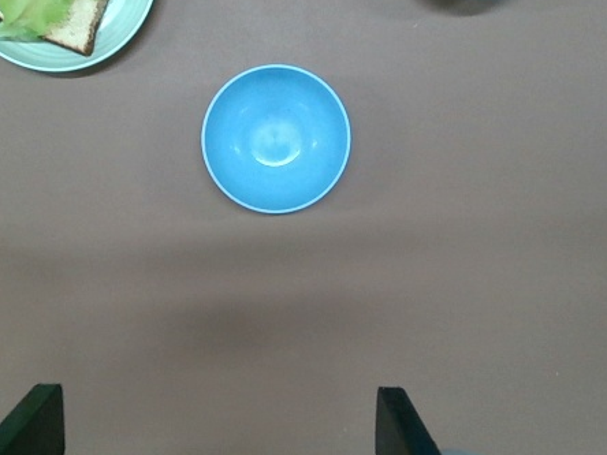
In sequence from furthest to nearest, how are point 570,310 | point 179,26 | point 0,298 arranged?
point 570,310 > point 0,298 > point 179,26

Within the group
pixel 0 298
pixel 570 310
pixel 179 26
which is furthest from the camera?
pixel 570 310

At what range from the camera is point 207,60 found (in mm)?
505

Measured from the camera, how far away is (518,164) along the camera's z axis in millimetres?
551

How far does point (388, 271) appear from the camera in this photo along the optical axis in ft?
1.839

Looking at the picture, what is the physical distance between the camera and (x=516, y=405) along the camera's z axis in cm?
60.1

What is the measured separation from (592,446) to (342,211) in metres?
0.382

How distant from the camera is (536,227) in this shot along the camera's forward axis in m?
0.565

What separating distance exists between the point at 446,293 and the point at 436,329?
0.134 ft

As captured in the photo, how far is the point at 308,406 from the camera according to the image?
582 mm

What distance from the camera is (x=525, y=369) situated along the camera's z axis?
0.594m

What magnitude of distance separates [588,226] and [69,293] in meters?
0.541

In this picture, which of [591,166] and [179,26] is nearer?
[179,26]

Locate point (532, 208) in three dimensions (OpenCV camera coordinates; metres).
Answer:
(0.232, -0.020, 0.561)

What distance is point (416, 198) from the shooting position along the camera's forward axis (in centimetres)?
54.9

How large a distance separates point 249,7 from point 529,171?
325 mm

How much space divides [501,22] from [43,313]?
549 mm

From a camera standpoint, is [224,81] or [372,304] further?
[372,304]

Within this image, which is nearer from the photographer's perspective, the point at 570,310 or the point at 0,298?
the point at 0,298

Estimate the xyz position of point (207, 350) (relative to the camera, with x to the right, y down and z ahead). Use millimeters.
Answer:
(-102, 130, 560)

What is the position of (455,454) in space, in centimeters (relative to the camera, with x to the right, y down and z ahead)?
(16.2, 24.3, 59.8)

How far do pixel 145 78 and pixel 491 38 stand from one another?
0.341m

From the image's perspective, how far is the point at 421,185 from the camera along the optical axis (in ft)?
1.792
